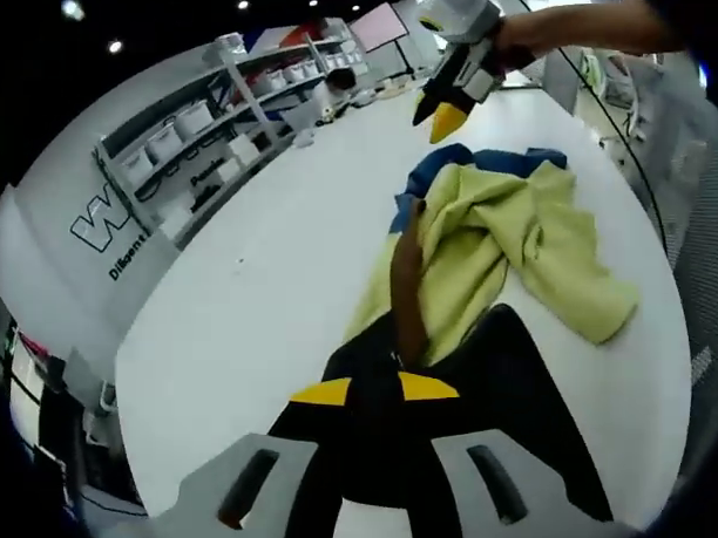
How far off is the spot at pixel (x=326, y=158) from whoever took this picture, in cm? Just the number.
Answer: 63
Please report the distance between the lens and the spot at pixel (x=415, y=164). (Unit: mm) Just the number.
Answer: 375
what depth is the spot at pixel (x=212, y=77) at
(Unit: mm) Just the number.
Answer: 1710
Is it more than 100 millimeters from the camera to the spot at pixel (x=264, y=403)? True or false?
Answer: True
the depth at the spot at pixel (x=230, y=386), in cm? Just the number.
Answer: 22
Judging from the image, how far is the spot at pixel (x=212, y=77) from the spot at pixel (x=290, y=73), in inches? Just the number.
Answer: 41
